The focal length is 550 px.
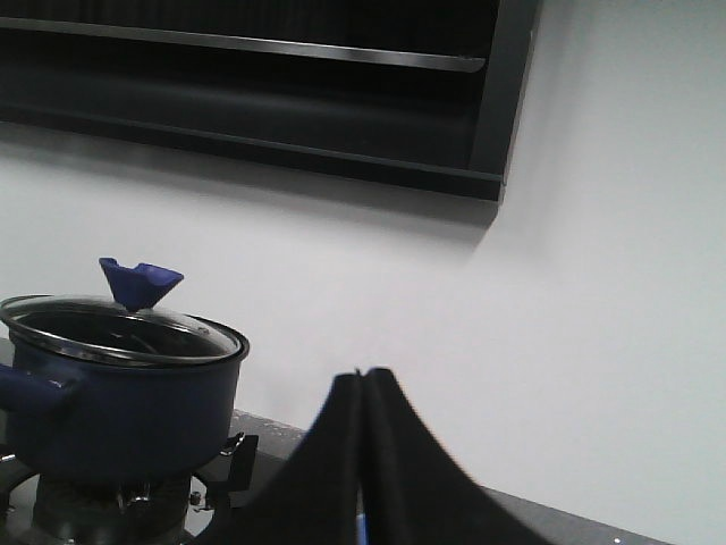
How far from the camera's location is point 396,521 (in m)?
0.063

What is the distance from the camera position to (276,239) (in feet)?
2.259

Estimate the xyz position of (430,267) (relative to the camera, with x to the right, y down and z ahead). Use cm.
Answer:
(7.1, 0.8, 62.6)

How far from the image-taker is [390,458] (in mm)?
78

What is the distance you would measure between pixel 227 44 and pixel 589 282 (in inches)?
18.50

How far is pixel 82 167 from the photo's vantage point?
784 millimetres

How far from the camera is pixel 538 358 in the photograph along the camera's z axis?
59.1 centimetres

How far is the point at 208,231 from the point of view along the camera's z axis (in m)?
0.720

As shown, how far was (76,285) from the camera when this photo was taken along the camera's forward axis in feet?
2.584

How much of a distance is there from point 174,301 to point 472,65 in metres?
0.476

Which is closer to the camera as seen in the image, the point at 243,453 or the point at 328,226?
the point at 243,453

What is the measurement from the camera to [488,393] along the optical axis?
1.994 ft

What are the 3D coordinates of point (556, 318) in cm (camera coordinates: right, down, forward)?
(19.8, 6.1, 58.5)

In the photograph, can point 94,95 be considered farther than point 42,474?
Yes

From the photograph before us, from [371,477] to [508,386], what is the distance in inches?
21.46

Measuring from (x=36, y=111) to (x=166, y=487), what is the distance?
1.834 ft

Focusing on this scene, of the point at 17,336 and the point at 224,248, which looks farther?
the point at 224,248

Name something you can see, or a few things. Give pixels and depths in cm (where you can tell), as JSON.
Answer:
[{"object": "glass lid", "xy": [115, 321]}, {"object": "pot", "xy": [119, 402], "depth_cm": 35.7}, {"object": "dark range hood", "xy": [262, 80], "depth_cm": 65.3}, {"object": "blue knob", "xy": [140, 281], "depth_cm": 40.9}]
